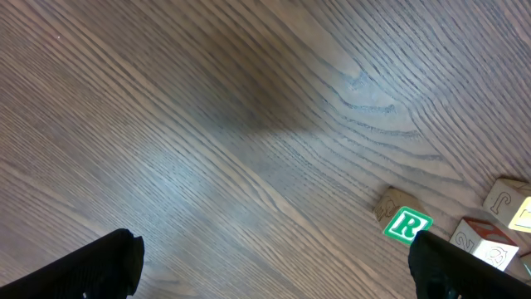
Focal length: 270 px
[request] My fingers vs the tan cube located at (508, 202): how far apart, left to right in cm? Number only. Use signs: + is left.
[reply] -19.2
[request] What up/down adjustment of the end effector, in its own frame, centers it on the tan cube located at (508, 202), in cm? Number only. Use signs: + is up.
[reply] -5.7
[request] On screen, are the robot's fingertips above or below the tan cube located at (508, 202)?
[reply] below
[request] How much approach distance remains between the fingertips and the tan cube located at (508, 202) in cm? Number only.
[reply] 10.1
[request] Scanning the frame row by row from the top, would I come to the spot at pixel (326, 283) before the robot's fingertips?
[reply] no
